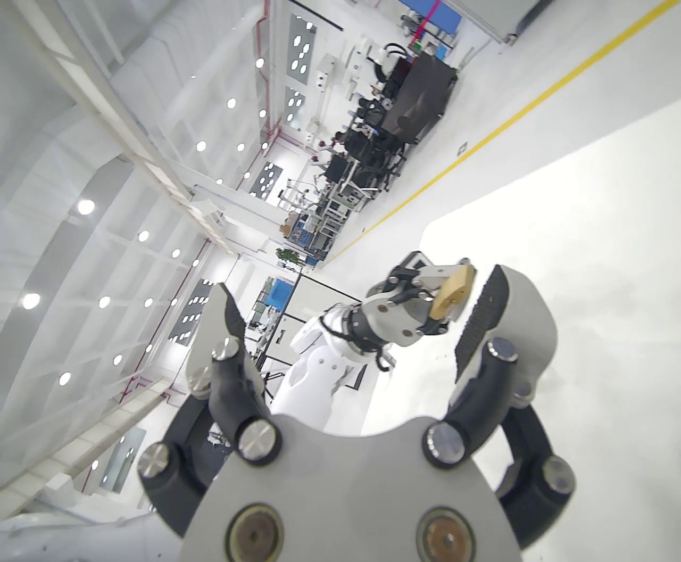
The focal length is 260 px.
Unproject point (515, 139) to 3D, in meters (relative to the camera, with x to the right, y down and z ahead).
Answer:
(1.241, -0.940, 1.822)

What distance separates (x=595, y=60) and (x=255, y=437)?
7.663ft

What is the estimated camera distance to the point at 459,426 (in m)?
0.069

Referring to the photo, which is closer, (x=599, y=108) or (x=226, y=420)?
(x=226, y=420)

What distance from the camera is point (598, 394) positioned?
23.9 centimetres

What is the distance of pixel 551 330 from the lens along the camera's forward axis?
88 mm

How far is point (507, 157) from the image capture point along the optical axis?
1.835 meters

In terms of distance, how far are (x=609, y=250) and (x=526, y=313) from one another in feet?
1.016

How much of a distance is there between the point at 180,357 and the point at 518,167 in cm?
848.7

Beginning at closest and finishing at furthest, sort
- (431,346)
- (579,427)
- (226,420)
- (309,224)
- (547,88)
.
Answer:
(226,420), (579,427), (431,346), (547,88), (309,224)

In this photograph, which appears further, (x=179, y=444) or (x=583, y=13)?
(x=583, y=13)

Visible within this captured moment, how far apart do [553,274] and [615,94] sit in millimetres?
1622

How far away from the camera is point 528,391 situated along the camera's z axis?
0.082 meters

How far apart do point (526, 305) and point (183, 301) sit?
8466 millimetres

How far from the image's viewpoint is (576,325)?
0.938 ft

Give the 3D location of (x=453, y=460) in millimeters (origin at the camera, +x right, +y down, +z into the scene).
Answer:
(26, 47, 59)

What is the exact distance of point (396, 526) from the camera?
5.0 centimetres

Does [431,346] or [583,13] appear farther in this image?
[583,13]

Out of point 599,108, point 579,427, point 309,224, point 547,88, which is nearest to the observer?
point 579,427

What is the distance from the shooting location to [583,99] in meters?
1.350

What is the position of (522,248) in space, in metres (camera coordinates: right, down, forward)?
(0.287, -0.030, 0.409)

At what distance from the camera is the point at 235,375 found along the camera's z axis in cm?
8.3

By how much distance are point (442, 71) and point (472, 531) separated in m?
4.792
